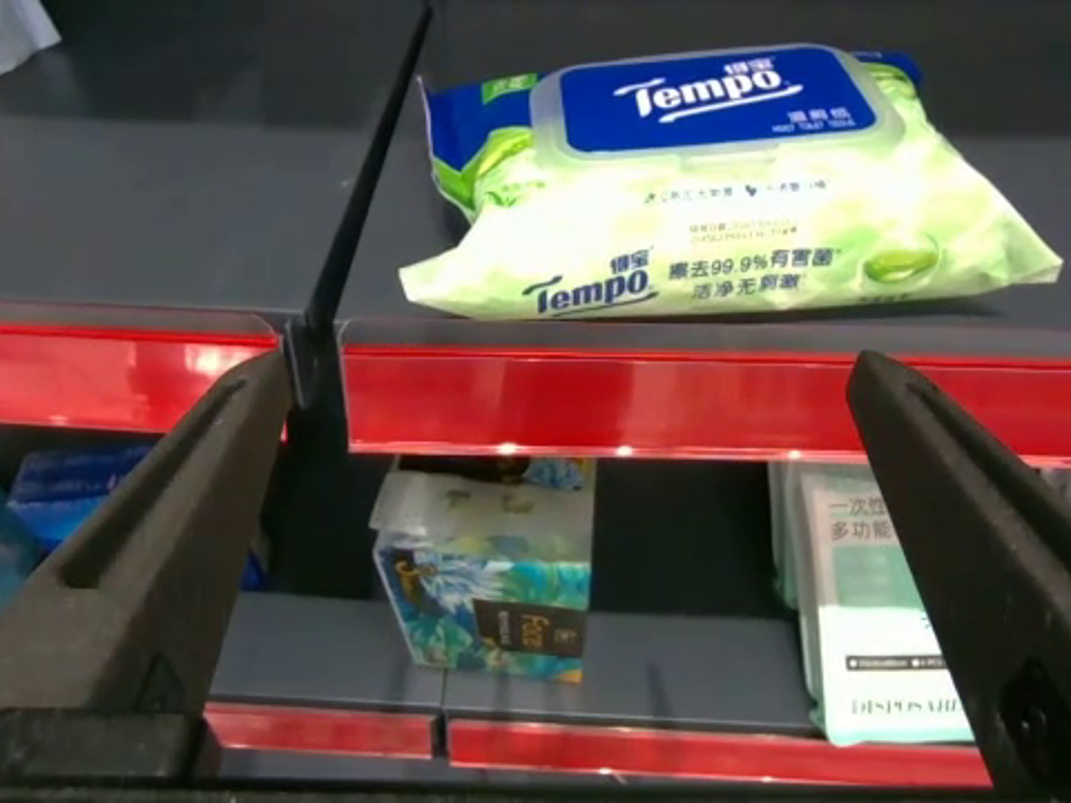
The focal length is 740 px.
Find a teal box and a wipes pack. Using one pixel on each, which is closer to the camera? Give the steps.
Teal box: pixel (483, 543), depth ≈ 44.7 cm
Wipes pack: pixel (726, 179), depth ≈ 21.5 cm
Compare the depths: 21.5 < 44.7
Closer to the camera: wipes pack
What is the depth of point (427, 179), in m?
0.310
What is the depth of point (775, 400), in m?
0.240
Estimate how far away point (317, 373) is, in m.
0.260
